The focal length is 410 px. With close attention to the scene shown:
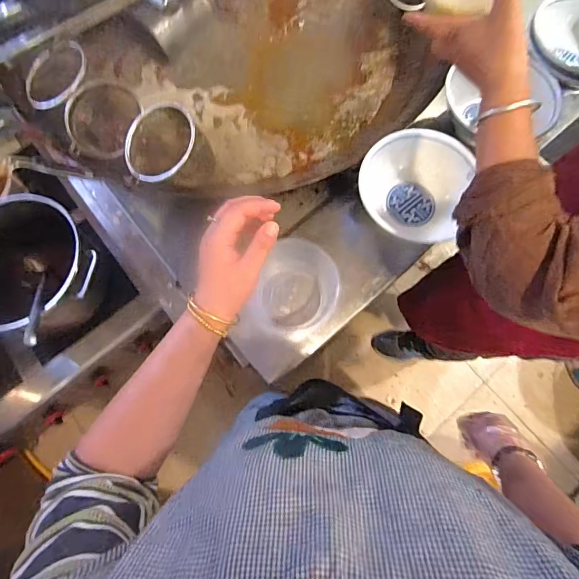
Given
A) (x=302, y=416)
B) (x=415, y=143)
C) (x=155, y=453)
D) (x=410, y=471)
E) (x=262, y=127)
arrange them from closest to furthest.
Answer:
(x=410, y=471) < (x=155, y=453) < (x=302, y=416) < (x=415, y=143) < (x=262, y=127)

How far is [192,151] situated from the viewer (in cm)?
64.9

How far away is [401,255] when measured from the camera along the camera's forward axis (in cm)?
74.6

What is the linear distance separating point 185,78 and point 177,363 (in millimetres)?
672

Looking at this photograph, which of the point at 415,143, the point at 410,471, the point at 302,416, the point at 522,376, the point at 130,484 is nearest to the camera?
the point at 410,471

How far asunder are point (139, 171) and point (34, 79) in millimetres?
277

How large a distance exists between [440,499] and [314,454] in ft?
0.30

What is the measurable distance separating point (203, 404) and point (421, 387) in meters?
0.73

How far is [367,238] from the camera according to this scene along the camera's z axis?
0.70m

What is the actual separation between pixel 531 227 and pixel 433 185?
31.7cm

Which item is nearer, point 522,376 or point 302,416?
point 302,416

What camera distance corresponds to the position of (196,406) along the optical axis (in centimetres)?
134.7

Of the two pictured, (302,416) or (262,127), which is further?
(262,127)

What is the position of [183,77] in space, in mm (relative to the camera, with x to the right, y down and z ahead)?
(-226, -457, 830)

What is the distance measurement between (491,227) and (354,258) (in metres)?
0.31

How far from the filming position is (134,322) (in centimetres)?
107.8

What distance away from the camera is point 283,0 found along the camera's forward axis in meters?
0.88

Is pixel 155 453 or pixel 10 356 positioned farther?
pixel 10 356

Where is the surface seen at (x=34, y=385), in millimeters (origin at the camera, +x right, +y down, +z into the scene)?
(-633, 233, 1039)

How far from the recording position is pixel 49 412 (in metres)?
1.09

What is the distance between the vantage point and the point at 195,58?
83.0 centimetres

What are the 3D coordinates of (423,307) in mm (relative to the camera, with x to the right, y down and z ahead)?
(318, 38, 992)

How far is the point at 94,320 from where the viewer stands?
1060 millimetres
